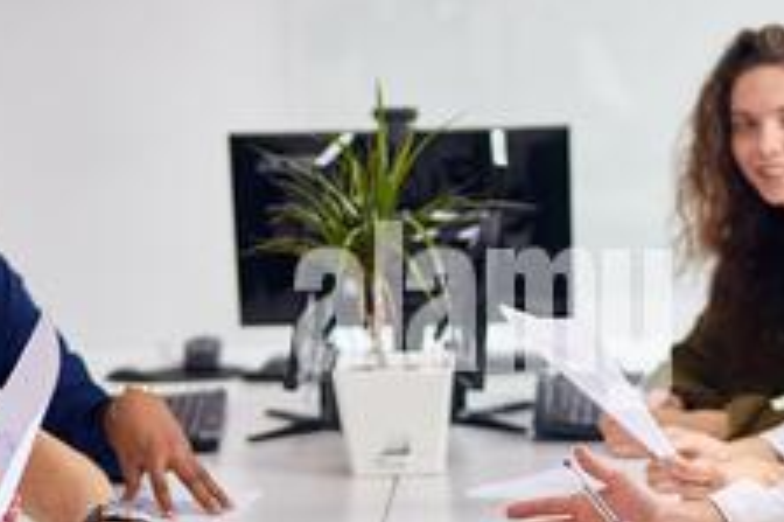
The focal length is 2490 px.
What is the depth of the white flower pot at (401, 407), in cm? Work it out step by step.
Edge pixels: (393, 354), (393, 476)
True size ~ 17.6 cm
Size in pixels = 476 - 354 = 122 px
Depth = focal length * true size / size in pixels = 2490 * 17.6 / 122 = 359.2 cm
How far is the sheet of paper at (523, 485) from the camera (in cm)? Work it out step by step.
Edge pixels: (468, 497), (575, 476)
True size ~ 15.0 cm
Size in pixels = sqrt((575 - 468)**2 + (497 - 476)**2) = 109 px
Depth = focal length * true size / size in pixels = 2490 * 15.0 / 109 = 342.7 cm
